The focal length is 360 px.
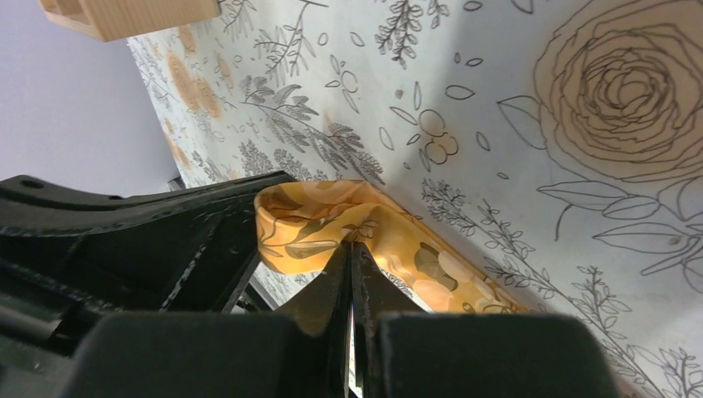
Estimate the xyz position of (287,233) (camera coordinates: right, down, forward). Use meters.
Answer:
(-0.026, 0.011, 0.136)

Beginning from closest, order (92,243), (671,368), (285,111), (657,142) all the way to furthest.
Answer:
(657,142) < (671,368) < (92,243) < (285,111)

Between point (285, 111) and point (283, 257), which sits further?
point (285, 111)

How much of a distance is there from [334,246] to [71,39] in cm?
41.9

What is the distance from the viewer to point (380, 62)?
0.369 ft

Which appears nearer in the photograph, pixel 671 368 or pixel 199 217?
pixel 671 368

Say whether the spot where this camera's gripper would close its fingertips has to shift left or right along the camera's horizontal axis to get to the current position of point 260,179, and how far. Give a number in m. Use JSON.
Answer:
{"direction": "left", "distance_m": 0.041}

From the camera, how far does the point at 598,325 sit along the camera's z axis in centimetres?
10.0

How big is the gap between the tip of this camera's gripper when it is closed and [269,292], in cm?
28.0

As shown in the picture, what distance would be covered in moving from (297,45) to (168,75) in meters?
0.196

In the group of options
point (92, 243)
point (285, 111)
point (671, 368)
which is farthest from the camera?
point (285, 111)

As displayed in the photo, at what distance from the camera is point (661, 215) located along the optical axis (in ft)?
0.247

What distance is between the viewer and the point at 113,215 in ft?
0.457

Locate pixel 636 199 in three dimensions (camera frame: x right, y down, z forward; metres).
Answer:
(0.061, -0.001, 0.077)

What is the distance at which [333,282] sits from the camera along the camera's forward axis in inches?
3.81

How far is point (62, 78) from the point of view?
387mm

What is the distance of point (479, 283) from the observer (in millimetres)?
124

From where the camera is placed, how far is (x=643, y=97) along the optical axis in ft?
0.222

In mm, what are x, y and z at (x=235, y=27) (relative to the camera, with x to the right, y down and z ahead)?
(-57, -84, 170)

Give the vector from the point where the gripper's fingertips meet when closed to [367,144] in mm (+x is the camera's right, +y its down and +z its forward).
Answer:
(6, -41, -11)

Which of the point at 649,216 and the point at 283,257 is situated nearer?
the point at 649,216

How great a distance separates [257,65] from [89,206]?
0.096m

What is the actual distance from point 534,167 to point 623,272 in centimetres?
3.3

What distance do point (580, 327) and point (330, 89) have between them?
0.405 feet

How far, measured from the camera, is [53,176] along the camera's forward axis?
0.436 metres

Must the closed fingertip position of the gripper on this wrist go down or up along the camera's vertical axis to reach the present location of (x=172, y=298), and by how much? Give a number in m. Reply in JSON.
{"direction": "down", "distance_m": 0.021}
